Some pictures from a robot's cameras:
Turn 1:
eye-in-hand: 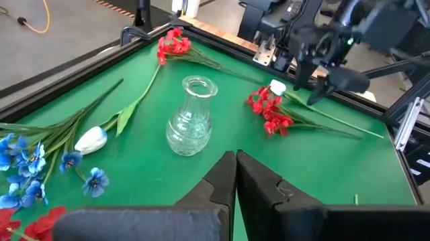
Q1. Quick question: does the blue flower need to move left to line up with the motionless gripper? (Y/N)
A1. N

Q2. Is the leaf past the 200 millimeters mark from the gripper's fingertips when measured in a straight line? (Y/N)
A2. Y

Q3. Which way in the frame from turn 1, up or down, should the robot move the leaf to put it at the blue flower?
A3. down

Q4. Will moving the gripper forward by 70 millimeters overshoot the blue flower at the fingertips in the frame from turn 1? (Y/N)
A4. N

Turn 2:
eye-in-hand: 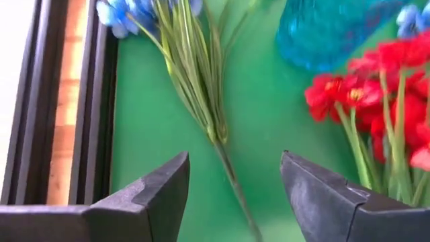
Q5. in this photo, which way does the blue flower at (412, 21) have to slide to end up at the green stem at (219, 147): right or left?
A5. left

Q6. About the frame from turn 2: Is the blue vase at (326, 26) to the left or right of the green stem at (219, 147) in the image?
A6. right

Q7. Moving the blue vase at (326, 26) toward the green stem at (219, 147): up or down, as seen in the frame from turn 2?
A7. down

